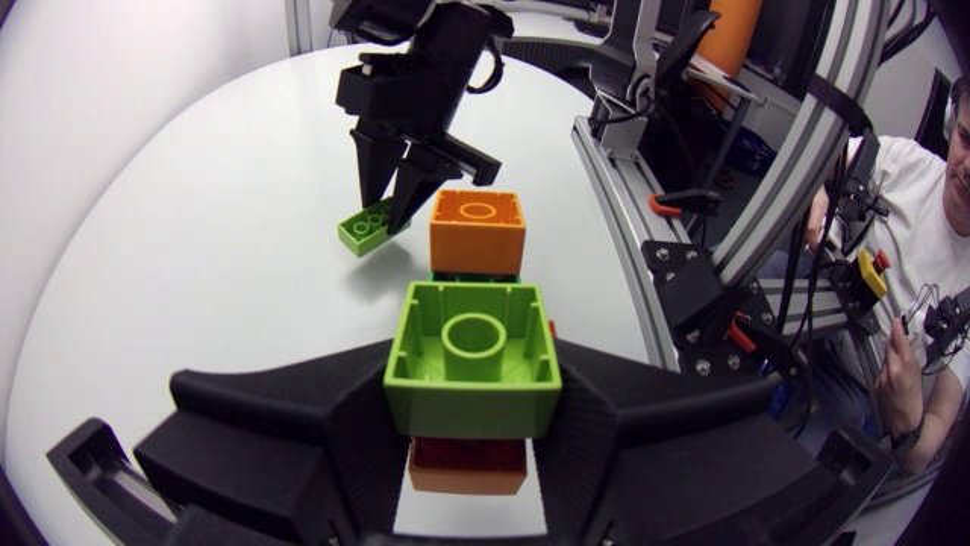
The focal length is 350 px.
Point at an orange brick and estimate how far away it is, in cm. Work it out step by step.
Position in the image: (476, 217)
Opposite edges: (430, 230), (523, 233)
Size in pixels = √((523 - 430)² + (233 - 230)²) = 93 px
Physical size ≈ 3.1 cm
Depth = focal length × physical size / size in pixels = 350 × 3.1 / 93 = 11.7 cm
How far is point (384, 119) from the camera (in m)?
0.210
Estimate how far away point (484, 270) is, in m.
0.123
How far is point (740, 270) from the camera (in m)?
0.195
